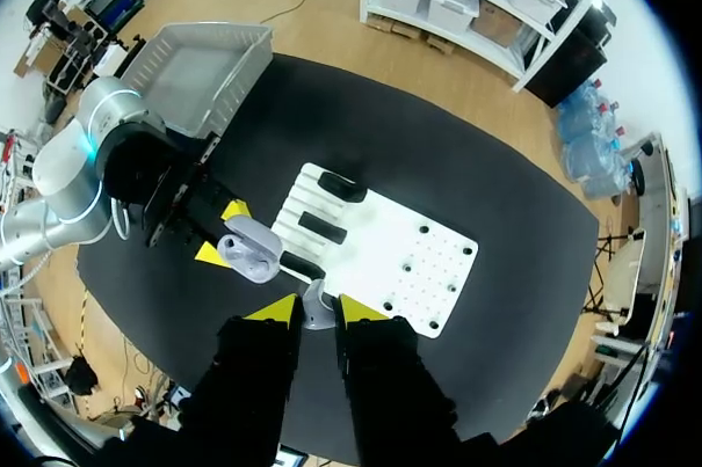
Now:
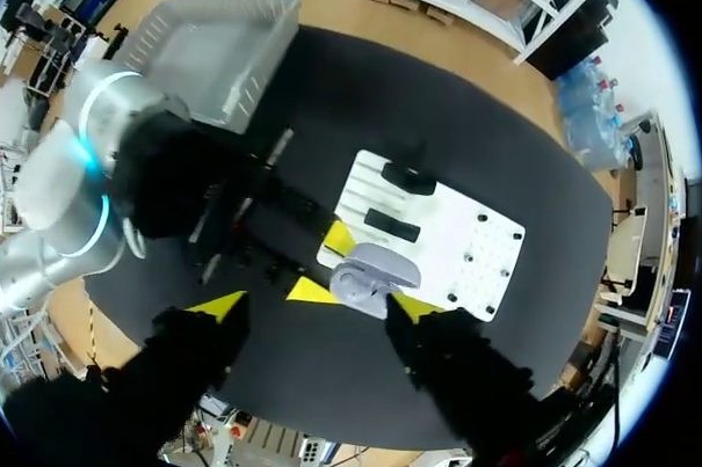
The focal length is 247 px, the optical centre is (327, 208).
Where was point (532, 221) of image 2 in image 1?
[489, 238]
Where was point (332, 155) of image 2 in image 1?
[283, 166]
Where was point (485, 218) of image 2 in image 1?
[427, 230]
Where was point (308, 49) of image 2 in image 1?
[279, 75]
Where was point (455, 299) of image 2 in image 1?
[391, 309]
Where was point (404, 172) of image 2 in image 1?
[339, 181]
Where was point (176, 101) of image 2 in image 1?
[155, 115]
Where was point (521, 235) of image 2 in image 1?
[472, 251]
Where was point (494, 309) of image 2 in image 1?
[440, 326]
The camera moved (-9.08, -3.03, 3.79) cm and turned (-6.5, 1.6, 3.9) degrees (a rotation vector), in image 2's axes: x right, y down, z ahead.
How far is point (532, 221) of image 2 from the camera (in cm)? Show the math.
Match in image 1: (489, 238)
Lens distortion: too large to triangulate
Depth by eye: about 30.5 cm
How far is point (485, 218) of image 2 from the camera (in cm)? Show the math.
Match in image 1: (427, 230)
Lens distortion: too large to triangulate
Depth by eye: about 29.4 cm
